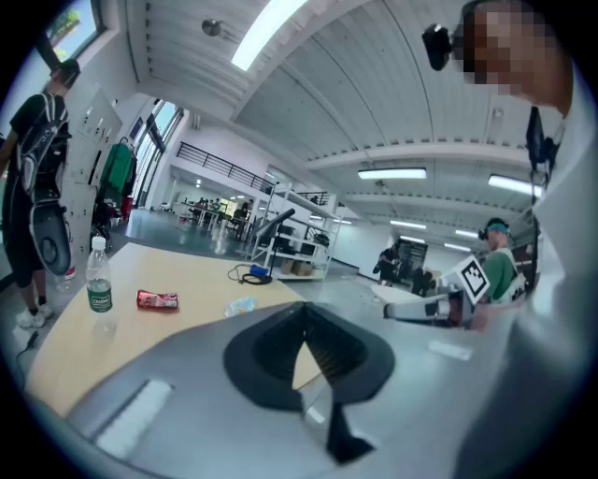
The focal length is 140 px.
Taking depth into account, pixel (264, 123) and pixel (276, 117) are 0.3 metres apart.
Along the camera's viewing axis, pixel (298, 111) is 1.7 metres out.
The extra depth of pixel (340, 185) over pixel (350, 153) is 1.6 metres.
